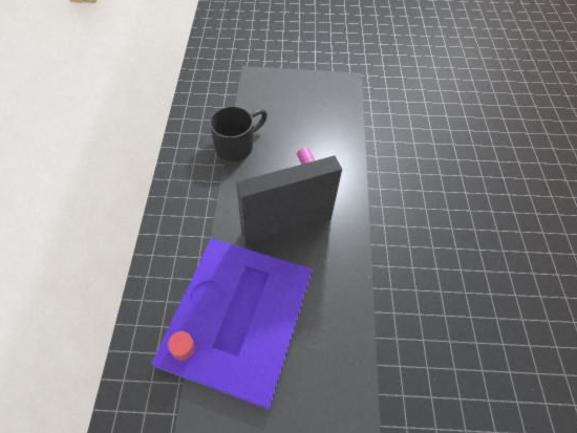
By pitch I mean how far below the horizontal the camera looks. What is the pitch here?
58°

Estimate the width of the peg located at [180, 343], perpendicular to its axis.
29 millimetres

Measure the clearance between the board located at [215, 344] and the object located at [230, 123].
157 millimetres

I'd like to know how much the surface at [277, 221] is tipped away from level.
90°

